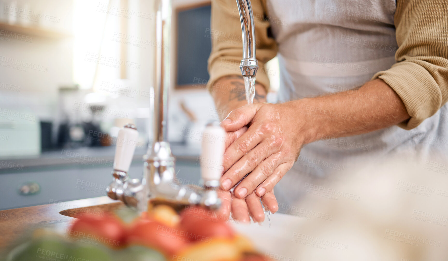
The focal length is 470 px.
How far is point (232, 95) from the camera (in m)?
1.155
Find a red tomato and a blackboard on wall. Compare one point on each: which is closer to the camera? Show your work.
Red tomato: at (157, 236), depth ≈ 47.0 cm
Blackboard on wall: at (192, 45), depth ≈ 259.6 cm
Depths: 47.0 < 259.6
Answer: red tomato
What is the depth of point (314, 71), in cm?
116.5
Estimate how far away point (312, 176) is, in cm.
117.2
